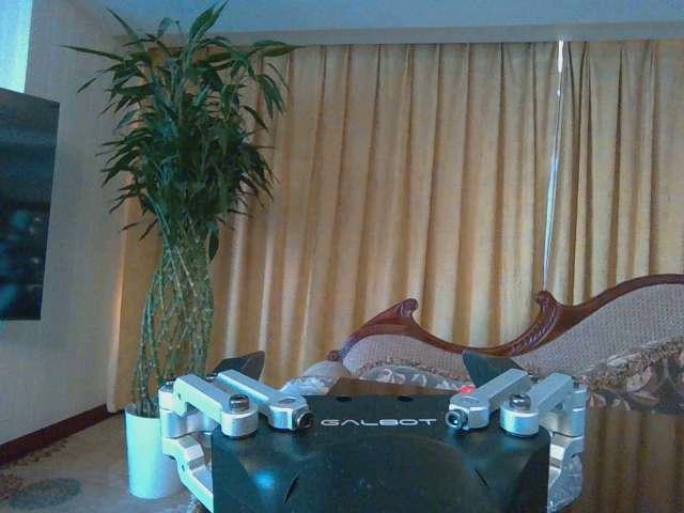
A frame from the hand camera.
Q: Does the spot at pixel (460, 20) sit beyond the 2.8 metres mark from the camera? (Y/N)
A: N
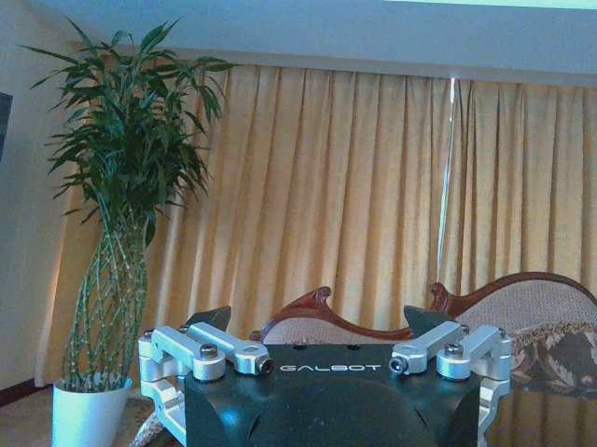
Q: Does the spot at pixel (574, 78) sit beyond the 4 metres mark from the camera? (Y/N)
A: N
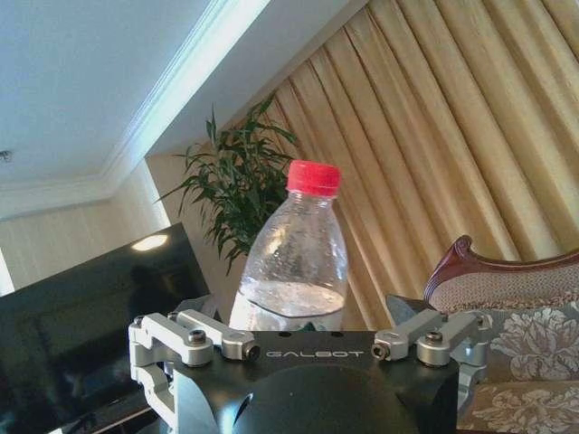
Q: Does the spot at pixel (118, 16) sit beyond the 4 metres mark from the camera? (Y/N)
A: N
